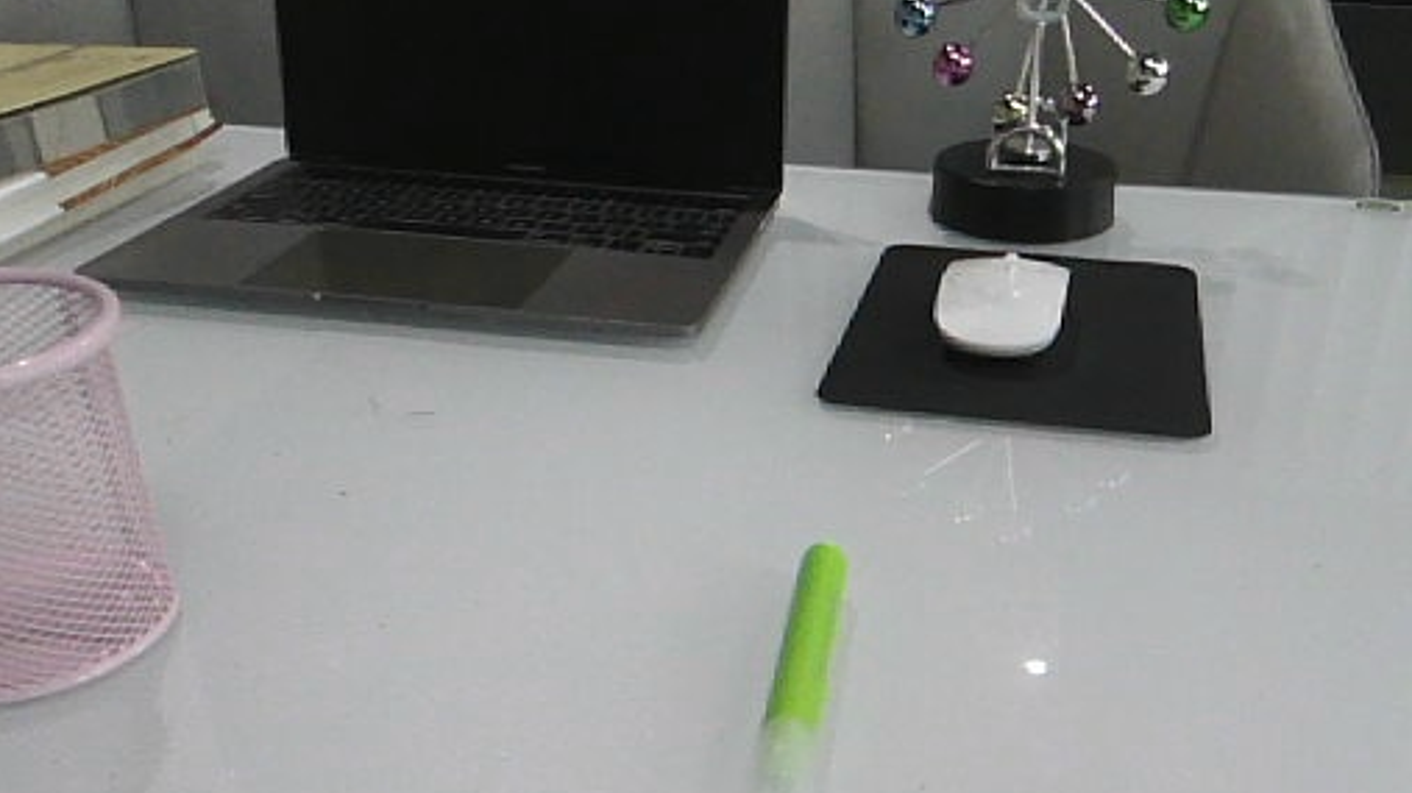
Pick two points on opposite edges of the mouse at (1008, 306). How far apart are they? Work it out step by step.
Real size ≈ 5.6 cm
Opposite edges: (938, 296), (1062, 314)
Apparent size = √((1062 − 938)² + (314 − 296)²) = 125 px
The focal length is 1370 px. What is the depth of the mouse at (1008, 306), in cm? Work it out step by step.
Distance from the camera = focal length × real size ÷ apparent size = 1370 × 5.6 ÷ 125 = 61.4 cm
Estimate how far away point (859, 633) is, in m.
0.431
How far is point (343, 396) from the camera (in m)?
0.566
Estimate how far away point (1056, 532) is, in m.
0.485
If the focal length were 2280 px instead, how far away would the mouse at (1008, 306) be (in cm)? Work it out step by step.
Distance from the camera = focal length × real size ÷ apparent size = 2280 × 5.6 ÷ 125 = 102.1 cm
